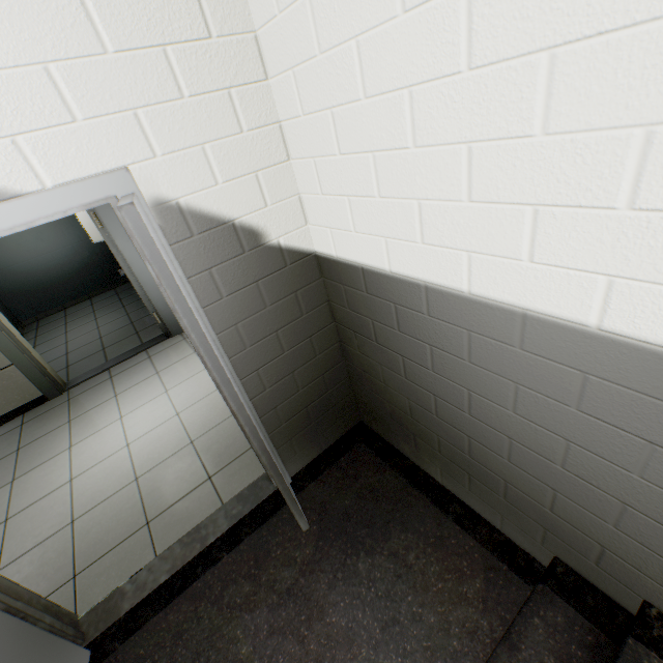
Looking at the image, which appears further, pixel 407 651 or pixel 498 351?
pixel 407 651

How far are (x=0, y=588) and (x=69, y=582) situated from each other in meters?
0.70

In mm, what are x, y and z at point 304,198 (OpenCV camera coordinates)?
(-147, -711, 1770)

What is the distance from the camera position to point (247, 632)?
1.79 metres

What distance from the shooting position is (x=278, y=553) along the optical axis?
2076mm

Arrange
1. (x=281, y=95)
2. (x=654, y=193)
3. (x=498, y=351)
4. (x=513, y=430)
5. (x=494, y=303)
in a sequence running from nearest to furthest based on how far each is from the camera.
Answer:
(x=654, y=193) → (x=494, y=303) → (x=498, y=351) → (x=513, y=430) → (x=281, y=95)

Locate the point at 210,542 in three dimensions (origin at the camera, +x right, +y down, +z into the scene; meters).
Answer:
(-0.81, 1.42, 2.23)

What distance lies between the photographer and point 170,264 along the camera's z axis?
128cm

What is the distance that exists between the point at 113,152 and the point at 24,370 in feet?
13.2

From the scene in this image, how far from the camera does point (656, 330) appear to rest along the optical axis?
823 millimetres

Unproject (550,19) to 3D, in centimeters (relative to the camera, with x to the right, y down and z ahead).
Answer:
(46, -65, 69)

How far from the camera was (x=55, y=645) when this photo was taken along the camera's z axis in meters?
1.69

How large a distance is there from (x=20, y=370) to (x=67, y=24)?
4214 millimetres

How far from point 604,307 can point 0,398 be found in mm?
5574

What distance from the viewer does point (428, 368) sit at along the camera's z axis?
1.66 meters

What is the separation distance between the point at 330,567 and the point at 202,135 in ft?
7.72

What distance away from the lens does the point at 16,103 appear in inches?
42.5

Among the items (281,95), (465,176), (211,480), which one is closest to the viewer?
(465,176)

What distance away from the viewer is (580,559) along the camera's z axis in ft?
4.86

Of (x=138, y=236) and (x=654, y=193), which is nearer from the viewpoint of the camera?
(x=654, y=193)

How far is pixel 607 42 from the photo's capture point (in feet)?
2.12

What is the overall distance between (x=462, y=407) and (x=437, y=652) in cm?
115

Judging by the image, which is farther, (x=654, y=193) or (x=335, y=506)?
(x=335, y=506)
